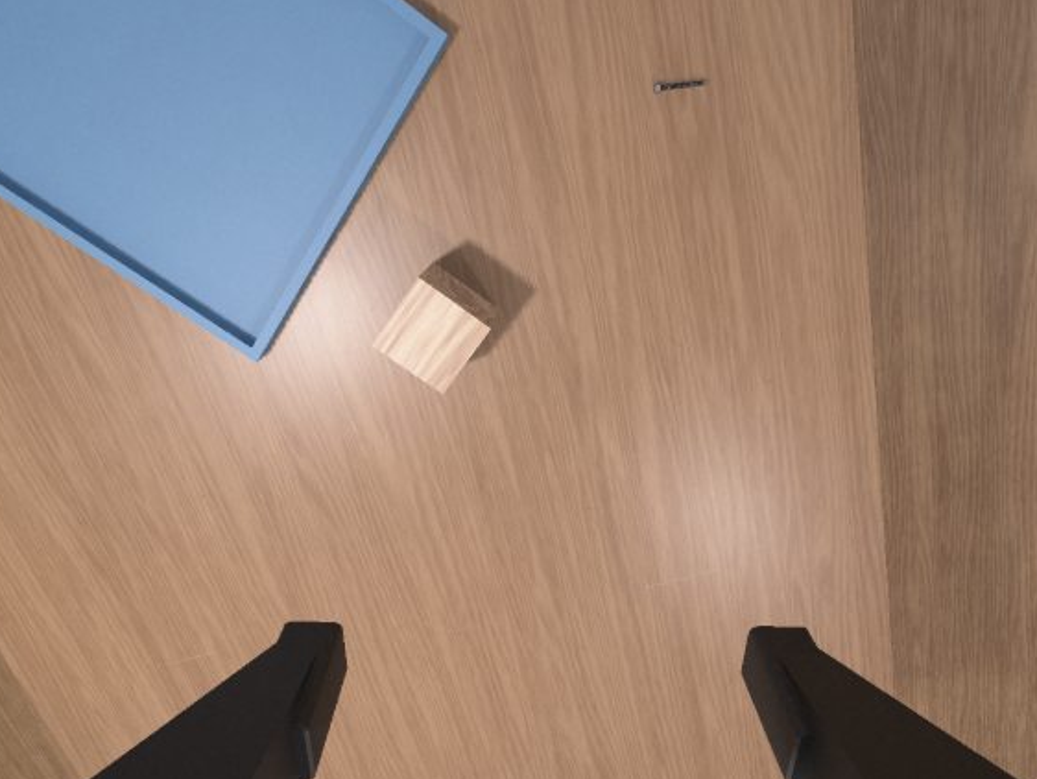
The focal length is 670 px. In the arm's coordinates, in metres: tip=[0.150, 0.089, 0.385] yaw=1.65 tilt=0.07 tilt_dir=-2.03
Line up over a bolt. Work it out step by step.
Bolt: pixel (676, 85)
Going straight down, the gripper lands at: (551, 293)
Error right in the picture ≈ 0.060 m
Error up in the picture ≈ 0.110 m
Picture right, in the arm's axes = (cos(yaw), sin(yaw)) = (cos(1.65), sin(1.65)) = (-0.079, 0.997)
Picture up, in the arm's axes = (-sin(yaw), cos(yaw)) = (-0.997, -0.079)
Move = error right * picture right + error up * picture up = 0.060 * (-0.079, 0.997) + 0.110 * (-0.997, -0.079) = (-0.114, 0.051) m
Goal = tip + move = (0.150, 0.089) + (-0.114, 0.051) = (0.036, 0.140) m
Length of the move = sqrt((-0.114)^2 + 0.051^2) = 0.125 m
Lined up before moving (within 0.02 m)? 0.125 >= 0.02, so no
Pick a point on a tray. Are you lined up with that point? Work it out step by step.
Tray: pixel (178, 115)
Going straight down, the gripper lands at: (551, 293)
Error right in the picture ≈ -0.207 m
Error up in the picture ≈ 0.096 m
Picture right, in the arm's axes = (cos(yaw), sin(yaw)) = (cos(1.65), sin(1.65)) = (-0.079, 0.997)
Picture up, in the arm's axes = (-sin(yaw), cos(yaw)) = (-0.997, -0.079)
Move = error right * picture right + error up * picture up = -0.207 * (-0.079, 0.997) + 0.096 * (-0.997, -0.079) = (-0.079, -0.214) m
Goal = tip + move = (0.150, 0.089) + (-0.079, -0.214) = (0.071, -0.125) m
Length of the move = sqrt((-0.079)^2 + (-0.214)^2) = 0.228 m
Lined up (within 0.02 m)? 0.228 >= 0.02, so no
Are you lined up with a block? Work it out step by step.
Block: pixel (436, 327)
Going straight down, the gripper lands at: (551, 293)
Error right in the picture ≈ -0.061 m
Error up in the picture ≈ -0.009 m
Picture right, in the arm's axes = (cos(yaw), sin(yaw)) = (cos(1.65), sin(1.65)) = (-0.079, 0.997)
Picture up, in the arm's axes = (-sin(yaw), cos(yaw)) = (-0.997, -0.079)
Move = error right * picture right + error up * picture up = -0.061 * (-0.079, 0.997) + (-0.009) * (-0.997, -0.079) = (0.014, -0.060) m
Goal = tip + move = (0.150, 0.089) + (0.014, -0.060) = (0.164, 0.029) m
Length of the move = sqrt(0.014^2 + (-0.060)^2) = 0.062 m
Lined up (within 0.02 m)? 0.062 >= 0.02, so no
